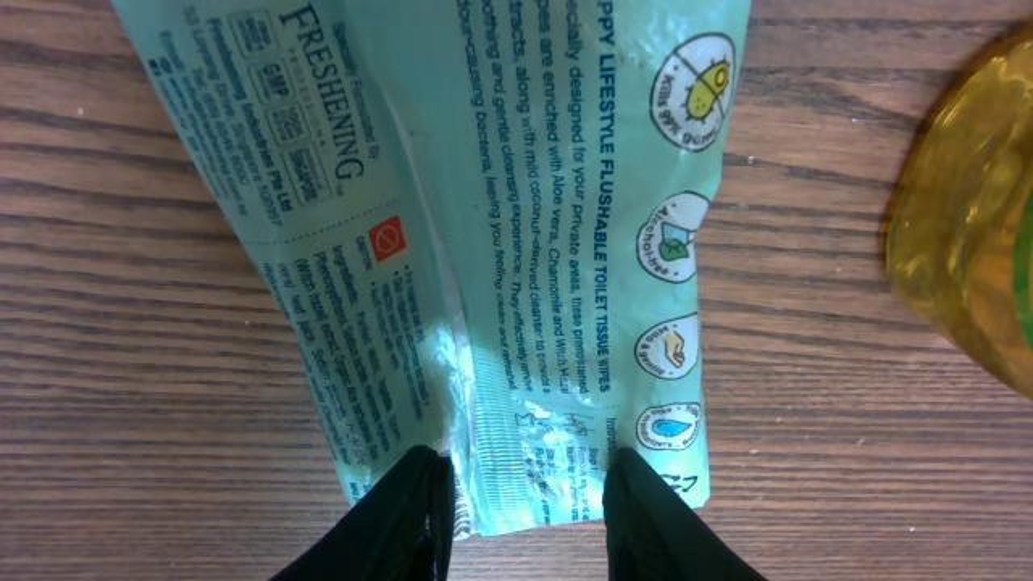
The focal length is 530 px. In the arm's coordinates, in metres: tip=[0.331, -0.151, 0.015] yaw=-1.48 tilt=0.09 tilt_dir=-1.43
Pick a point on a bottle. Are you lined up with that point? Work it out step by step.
Bottle: pixel (959, 236)
Spot straight below the gripper: (509, 442)
Error right in the picture ~ 0.079 m
Error up in the picture ~ 0.042 m
Picture right, in the arm's axes = (cos(yaw), sin(yaw)) = (cos(-1.48), sin(-1.48)) = (0.091, -0.996)
Picture up, in the arm's axes = (-sin(yaw), cos(yaw)) = (0.996, 0.091)
Move = error right * picture right + error up * picture up = 0.079 * (0.091, -0.996) + 0.042 * (0.996, 0.091) = (0.049, -0.075) m
Target = tip + move = (0.331, -0.151) + (0.049, -0.075) = (0.380, -0.226) m
Length of the move = sqrt(0.049**2 + (-0.075)**2) = 0.090 m
Lined up (within 0.02 m)? 0.090 >= 0.02, so no
